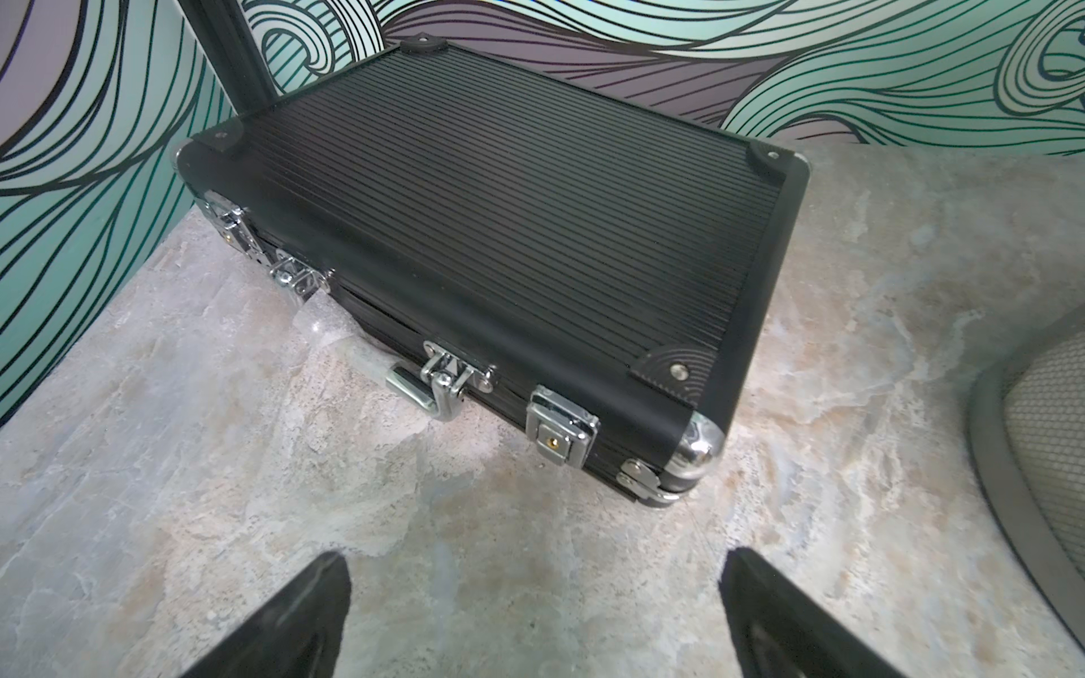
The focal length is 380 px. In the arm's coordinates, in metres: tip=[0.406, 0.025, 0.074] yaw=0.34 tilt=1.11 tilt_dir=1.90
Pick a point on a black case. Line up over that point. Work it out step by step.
Black case: at (544, 227)
Going straight down, the gripper lands at: (531, 594)
Offset right in the picture ≈ 0.004 m
Offset up in the picture ≈ 0.129 m
Picture right, in the arm's axes = (cos(yaw), sin(yaw)) = (cos(0.34), sin(0.34)) = (0.943, 0.333)
Picture up, in the arm's axes = (-sin(yaw), cos(yaw)) = (-0.333, 0.943)
Move = offset right × picture right + offset up × picture up = 0.004 × (0.943, 0.333) + 0.129 × (-0.333, 0.943) = (-0.039, 0.123) m
New position = tip + move = (0.406, 0.025) + (-0.039, 0.123) = (0.367, 0.148) m
Distance to move = √((-0.039)² + 0.123²) = 0.129 m
Lined up before the move (within 0.02 m)? 0.129 ≥ 0.02, so no
